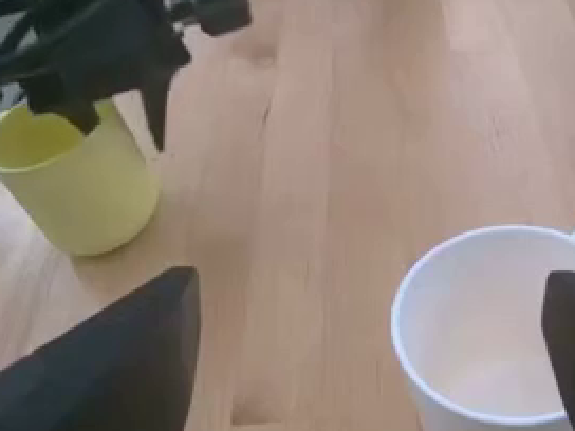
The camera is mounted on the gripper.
Please tell me the depth of the point at (335, 377) as seen from the camera. Measure in cm. Roughly is fine. Answer in JSON.
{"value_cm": 35}
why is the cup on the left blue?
it's not blue, it's yellow
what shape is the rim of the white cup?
round
Find the depth of the white mug at (506, 358). Measure in cm. Roughly is fine. Answer in JSON.
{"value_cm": 31}
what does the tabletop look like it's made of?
it looks like it's made of light wood.
Is the point at (277, 5) more distant from the camera than 100 centimetres? Answer in JSON.
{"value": false}
the depth at the point at (324, 358) (cm)? Roughly is fine. Answer in JSON.
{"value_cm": 36}
